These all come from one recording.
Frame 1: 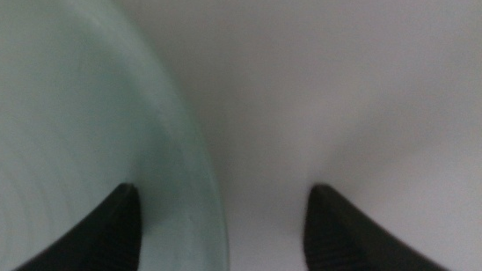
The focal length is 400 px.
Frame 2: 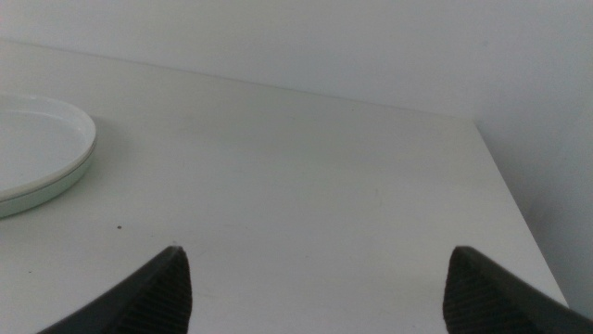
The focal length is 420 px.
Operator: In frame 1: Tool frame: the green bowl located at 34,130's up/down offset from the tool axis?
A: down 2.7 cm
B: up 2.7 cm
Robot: B
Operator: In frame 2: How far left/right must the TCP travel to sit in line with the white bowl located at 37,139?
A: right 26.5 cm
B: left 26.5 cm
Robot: B
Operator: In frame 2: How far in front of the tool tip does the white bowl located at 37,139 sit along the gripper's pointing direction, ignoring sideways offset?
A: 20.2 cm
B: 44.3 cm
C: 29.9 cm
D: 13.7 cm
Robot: C
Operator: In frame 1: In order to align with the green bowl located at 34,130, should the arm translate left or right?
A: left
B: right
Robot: A
